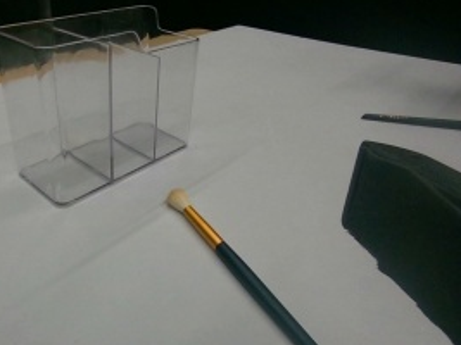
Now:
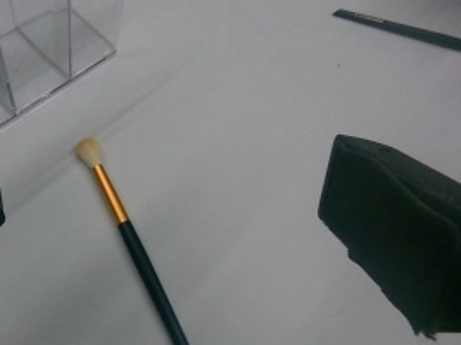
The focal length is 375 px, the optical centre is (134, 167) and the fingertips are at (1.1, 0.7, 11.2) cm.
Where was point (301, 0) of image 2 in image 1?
[330, 112]
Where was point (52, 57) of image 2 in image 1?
[138, 148]
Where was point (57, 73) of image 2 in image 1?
[143, 157]
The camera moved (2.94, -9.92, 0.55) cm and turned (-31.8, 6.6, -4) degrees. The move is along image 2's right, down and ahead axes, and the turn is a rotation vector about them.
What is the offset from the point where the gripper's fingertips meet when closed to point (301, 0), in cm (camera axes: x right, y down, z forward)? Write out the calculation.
Match in image 1: (330, 112)
Lens distortion: small
With the camera's turn undone = (330, 112) rotated by (31.8, -6.6, 4) degrees = (333, -119)
Shift in y = -119 - 0 = -119 px
Pixels from centre = -119 - 167 = -286 px
Depth = (focal length * move down - pixels from centre * move ahead) / shift = (375 * (-9.92) - (-286) * 0.55) / (-119) = (-3720 - (-157.3)) / (-119) = -3562.7 / (-119) = 29.9 cm
Right of the camera ≈ 13.4 cm
Down from the camera ≈ -13.5 cm
Offset = (right, down, depth) - fingertips = (13.4, -13.5, 29.9) - (1.1, 0.7, 11.2) = (12.3, -14.2, 18.7) cm
Would the fingertips close on that exact spot? no
